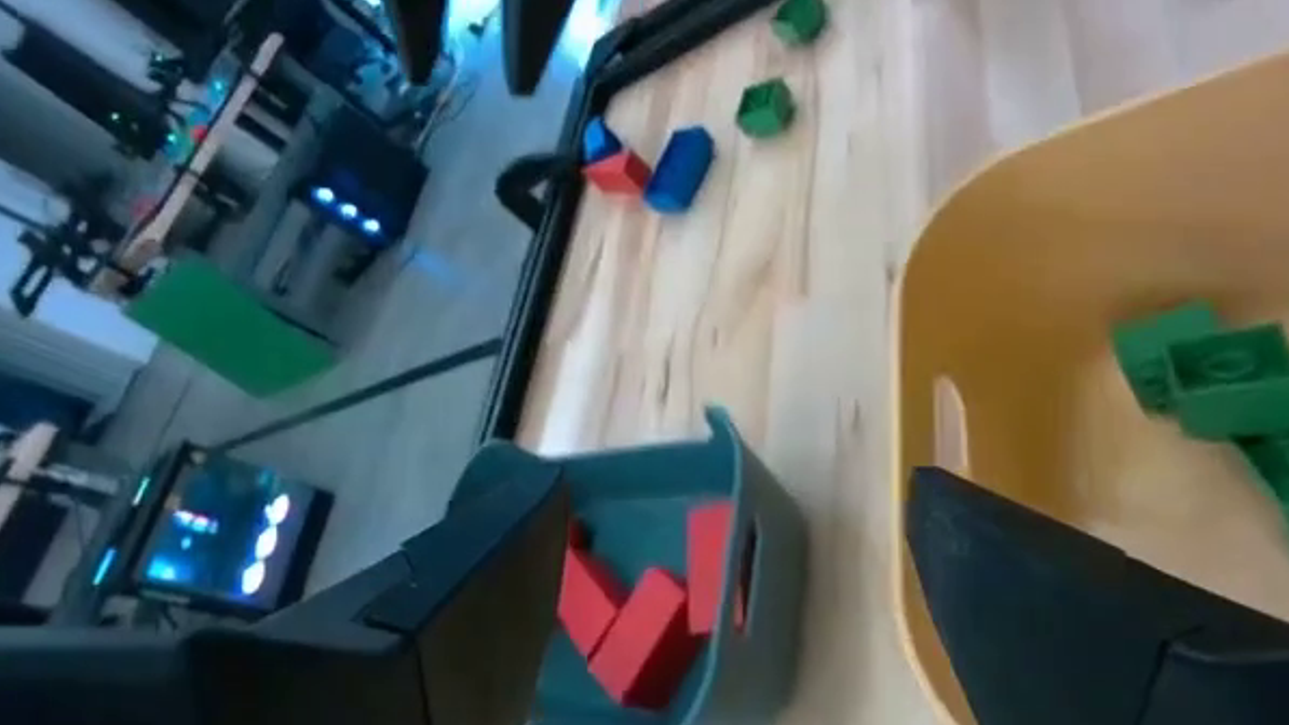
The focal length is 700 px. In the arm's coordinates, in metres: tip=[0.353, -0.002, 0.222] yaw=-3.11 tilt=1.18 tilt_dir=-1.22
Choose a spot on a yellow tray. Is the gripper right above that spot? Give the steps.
Yellow tray: pixel (1188, 199)
Where the gripper would land: below the image
Error right in the image ~ 0.102 m
Error up in the image ~ 0.135 m
Image right, in the arm's axes = (cos(yaw), sin(yaw)) = (cos(-3.11), sin(-3.11)) = (-1.000, -0.032)
Image up, in the arm's axes = (-sin(yaw), cos(yaw)) = (0.032, -1.000)
Move = error right * image right + error up * image up = 0.102 * (-1.000, -0.032) + 0.135 * (0.032, -1.000) = (-0.098, -0.138) m
New position = tip + move = (0.353, -0.002) + (-0.098, -0.138) = (0.255, -0.140) m
Length of the move = sqrt((-0.098)**2 + (-0.138)**2) = 0.169 m
Lined up (within 0.02 m)? 0.169 >= 0.02, so no
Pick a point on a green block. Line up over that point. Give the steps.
Green block: pixel (767, 100)
Where the gripper would land: below the image
Error right in the image ~ -0.048 m
Error up in the image ~ 0.419 m
Image right, in the arm's axes = (cos(yaw), sin(yaw)) = (cos(-3.11), sin(-3.11)) = (-1.000, -0.032)
Image up, in the arm's axes = (-sin(yaw), cos(yaw)) = (0.032, -1.000)
Move = error right * image right + error up * image up = -0.048 * (-1.000, -0.032) + 0.419 * (0.032, -1.000) = (0.061, -0.417) m
New position = tip + move = (0.353, -0.002) + (0.061, -0.417) = (0.414, -0.419) m
Length of the move = sqrt(0.061**2 + (-0.417)**2) = 0.421 m
Already lined up (within 0.02 m)? 0.421 >= 0.02, so no
